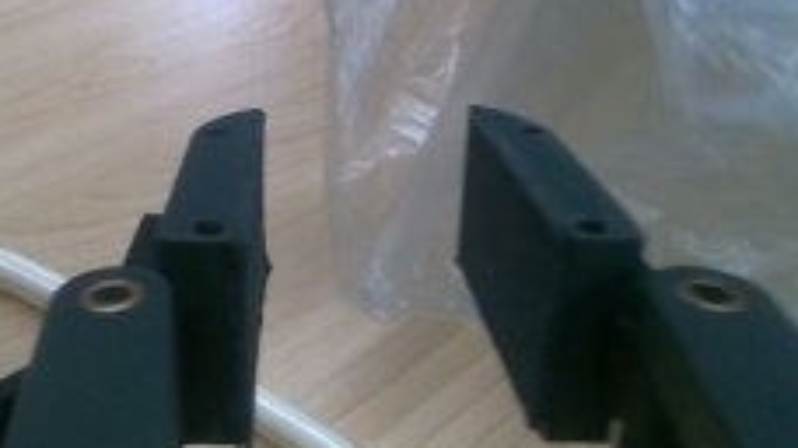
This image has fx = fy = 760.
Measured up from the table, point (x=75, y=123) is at 0.000 m.
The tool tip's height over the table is 0.128 m.
